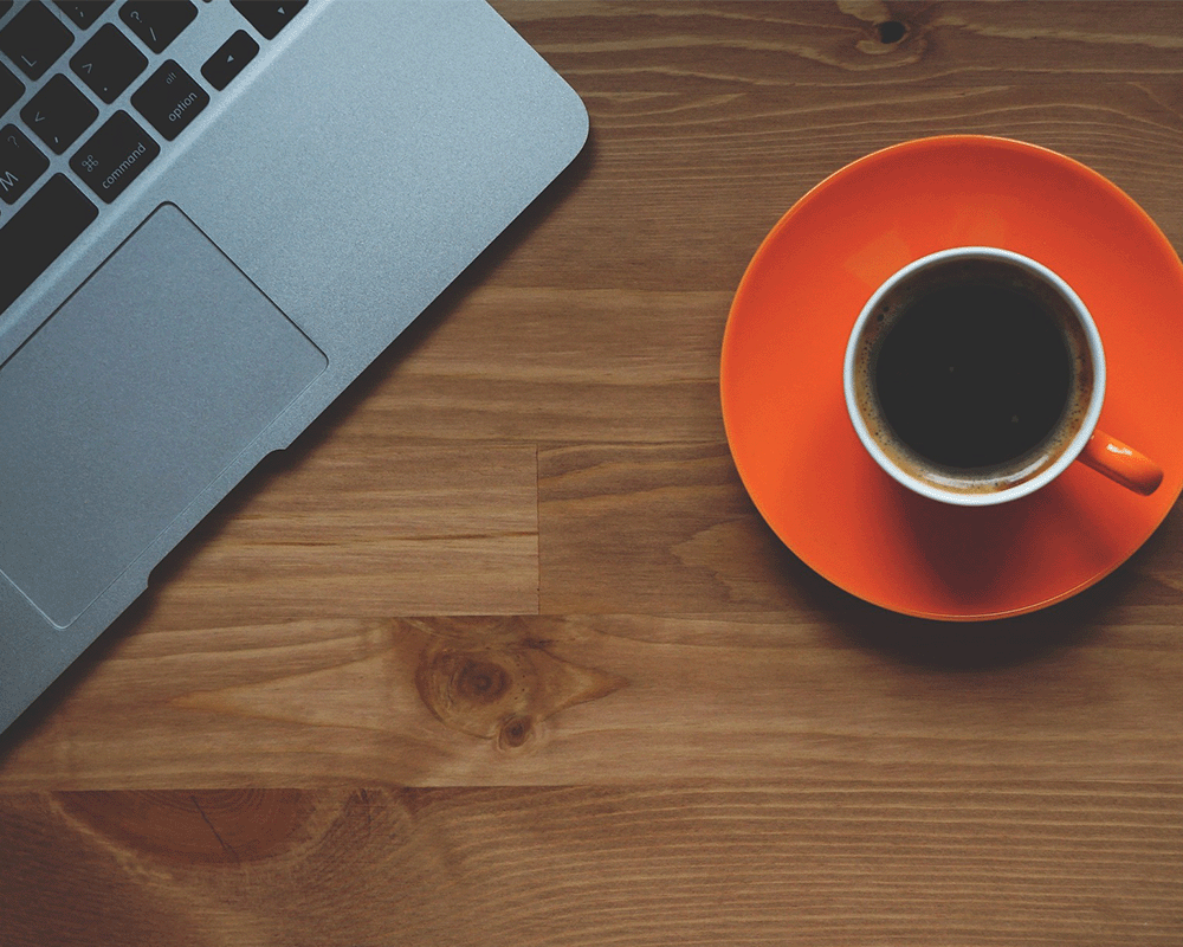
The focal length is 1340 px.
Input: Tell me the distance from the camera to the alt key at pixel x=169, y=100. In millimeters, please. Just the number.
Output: 342
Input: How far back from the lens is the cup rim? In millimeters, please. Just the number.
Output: 331
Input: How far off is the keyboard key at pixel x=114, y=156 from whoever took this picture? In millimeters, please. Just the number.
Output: 341
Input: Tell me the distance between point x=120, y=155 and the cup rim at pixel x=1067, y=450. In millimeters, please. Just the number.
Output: 250
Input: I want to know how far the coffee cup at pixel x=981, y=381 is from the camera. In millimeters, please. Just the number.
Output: 356
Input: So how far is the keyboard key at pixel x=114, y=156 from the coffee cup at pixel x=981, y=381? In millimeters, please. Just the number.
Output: 233
